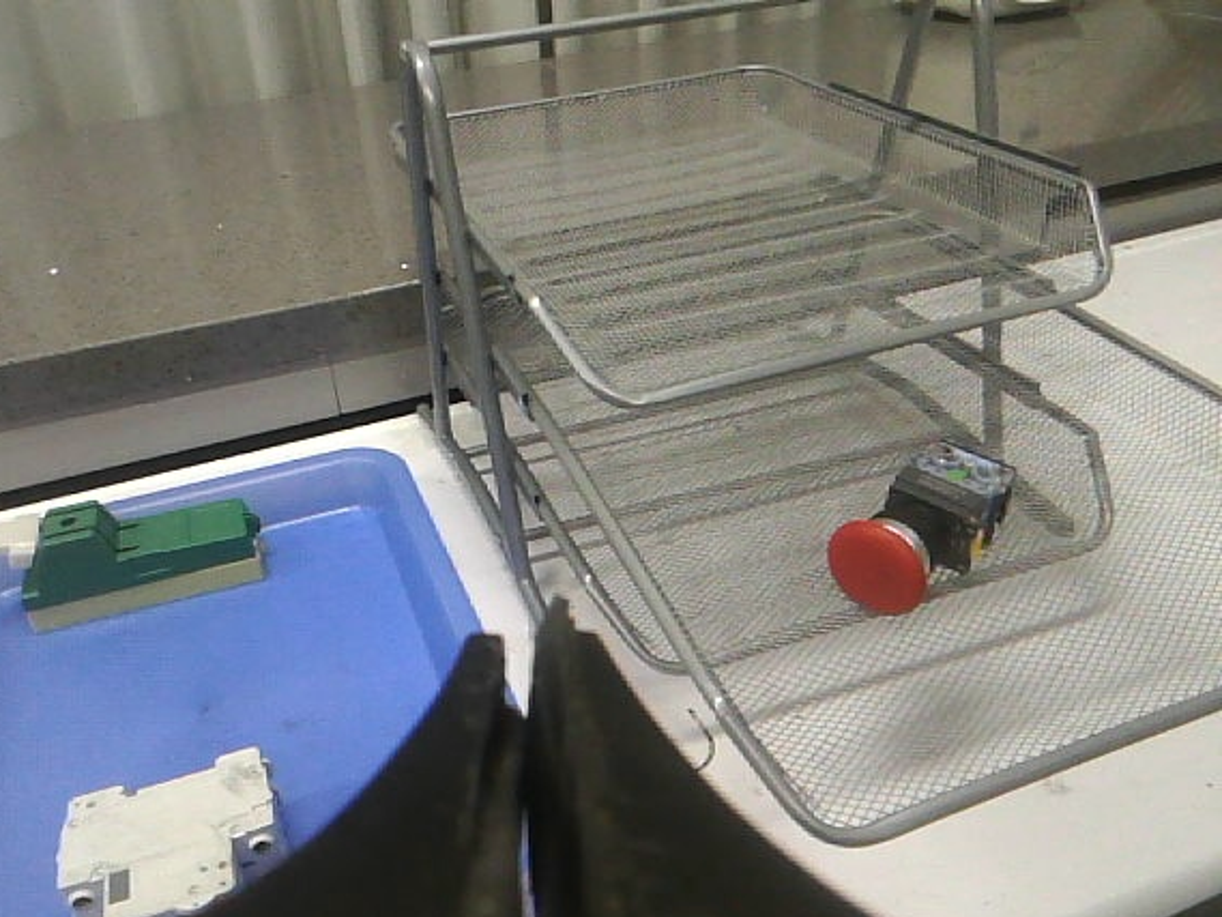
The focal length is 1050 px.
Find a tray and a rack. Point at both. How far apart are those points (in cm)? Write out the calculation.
Tray: pixel (733, 226), depth ≈ 55.0 cm
Rack: pixel (729, 288), depth ≈ 48.3 cm
Gap in the image plane ≈ 4.6 cm
Depth gap = 55.0 - 48.3 = 6.7 cm
Straight-line distance = √(gap in the image plane² + depth gap²) = √(4.6² + 6.7²) = 8.1 cm
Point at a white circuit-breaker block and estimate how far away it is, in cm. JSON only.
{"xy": [151, 853], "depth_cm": 38.2}
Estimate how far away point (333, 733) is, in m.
0.47
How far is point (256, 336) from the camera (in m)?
0.67
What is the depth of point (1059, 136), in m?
0.82
